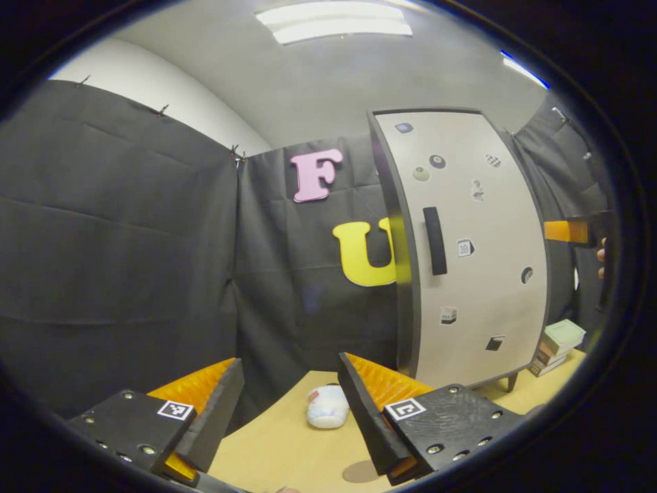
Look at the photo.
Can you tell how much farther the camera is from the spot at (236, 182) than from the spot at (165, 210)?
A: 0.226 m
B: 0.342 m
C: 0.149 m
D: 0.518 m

D

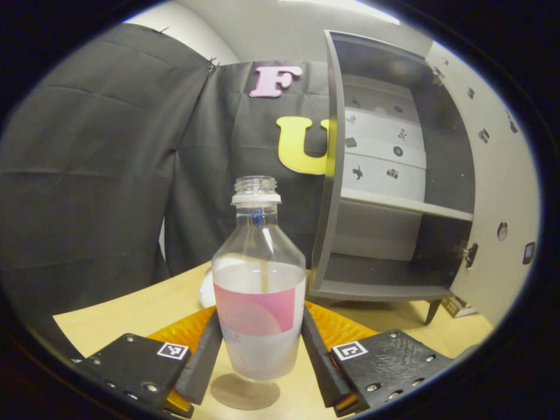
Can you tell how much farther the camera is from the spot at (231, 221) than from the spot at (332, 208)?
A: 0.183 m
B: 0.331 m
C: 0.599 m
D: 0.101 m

C

